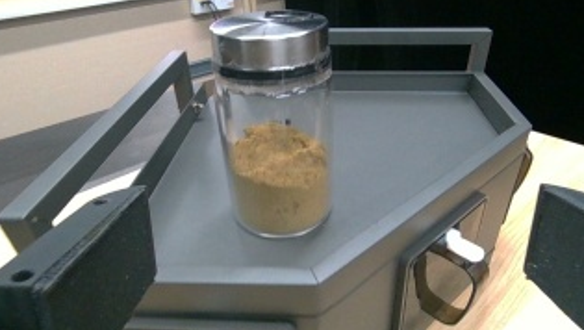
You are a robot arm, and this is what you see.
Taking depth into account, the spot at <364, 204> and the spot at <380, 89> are 17.0 centimeters apart.
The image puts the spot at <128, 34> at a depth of 135.6 centimeters.
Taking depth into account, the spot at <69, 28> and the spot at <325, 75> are 130.9 centimeters apart.
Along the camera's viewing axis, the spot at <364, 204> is 24.3 centimeters out.
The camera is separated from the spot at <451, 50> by 135.1 centimeters.
